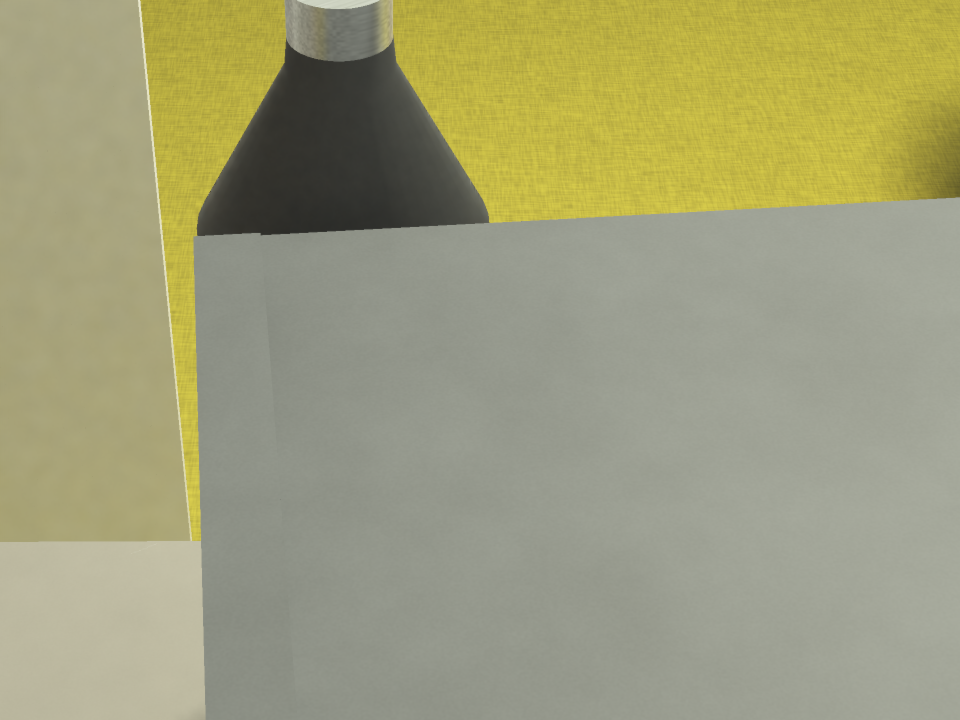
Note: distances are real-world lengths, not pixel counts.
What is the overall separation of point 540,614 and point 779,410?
0.091 metres

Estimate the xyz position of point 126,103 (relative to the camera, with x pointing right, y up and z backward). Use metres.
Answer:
(-0.276, 0.200, -1.440)

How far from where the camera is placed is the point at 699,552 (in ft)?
1.320

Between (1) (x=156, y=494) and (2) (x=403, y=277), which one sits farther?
(1) (x=156, y=494)

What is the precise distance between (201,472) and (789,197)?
2262 mm

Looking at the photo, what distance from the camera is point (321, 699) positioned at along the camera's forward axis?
366mm

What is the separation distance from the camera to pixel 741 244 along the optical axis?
49.6 centimetres

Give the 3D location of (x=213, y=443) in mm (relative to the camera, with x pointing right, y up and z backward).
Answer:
(-62, -19, -426)

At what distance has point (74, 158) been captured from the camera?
1.467 m

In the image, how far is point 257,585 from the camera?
0.390m

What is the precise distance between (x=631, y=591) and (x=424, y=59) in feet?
8.388

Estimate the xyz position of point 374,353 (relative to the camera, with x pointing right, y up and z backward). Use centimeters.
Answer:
(-2.6, 0.2, -45.5)

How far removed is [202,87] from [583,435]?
2454mm

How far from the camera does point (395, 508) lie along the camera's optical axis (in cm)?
41.1

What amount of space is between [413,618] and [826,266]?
0.168m

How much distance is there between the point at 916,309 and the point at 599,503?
0.376ft

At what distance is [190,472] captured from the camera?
2118 millimetres

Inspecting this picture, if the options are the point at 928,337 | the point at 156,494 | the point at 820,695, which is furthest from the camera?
the point at 156,494

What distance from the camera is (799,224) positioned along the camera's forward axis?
19.87 inches

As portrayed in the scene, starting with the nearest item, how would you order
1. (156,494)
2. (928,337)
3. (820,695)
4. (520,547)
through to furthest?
1. (820,695)
2. (520,547)
3. (928,337)
4. (156,494)

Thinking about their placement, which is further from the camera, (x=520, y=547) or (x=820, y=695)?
(x=520, y=547)

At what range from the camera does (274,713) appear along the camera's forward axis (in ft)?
1.190
